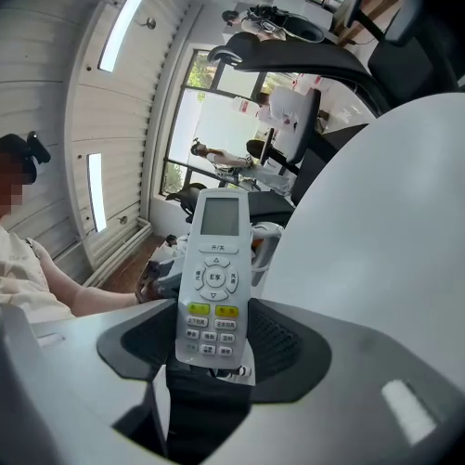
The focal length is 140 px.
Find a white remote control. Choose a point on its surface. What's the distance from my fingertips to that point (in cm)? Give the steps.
Where the fingertips would meet: at (205, 298), depth ≈ 10.7 cm
White remote control: at (213, 296), depth ≈ 8.7 cm
Ahead = object depth - fingertip depth = 8.7 - 10.7 = -2.0 cm
Right of the fingertips ≈ 0.7 cm
Down from the fingertips ≈ -1.1 cm
Total distance = sqrt(ahead^2 + right^2 + down^2) = sqrt((-2.0)^2 + 0.7^2 + (-1.1)^2) = 2.4 cm
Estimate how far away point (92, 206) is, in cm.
179.6
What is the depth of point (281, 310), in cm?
6.4
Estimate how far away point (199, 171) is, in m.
3.35
